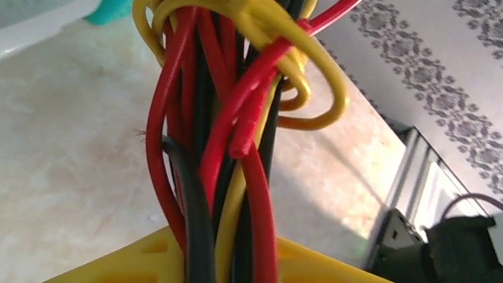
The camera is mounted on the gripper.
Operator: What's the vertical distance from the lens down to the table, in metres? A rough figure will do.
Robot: 0.33m
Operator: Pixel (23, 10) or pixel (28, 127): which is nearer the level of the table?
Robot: pixel (28, 127)
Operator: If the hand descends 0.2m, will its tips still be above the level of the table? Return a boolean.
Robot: true
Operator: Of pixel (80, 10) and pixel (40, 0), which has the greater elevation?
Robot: pixel (80, 10)
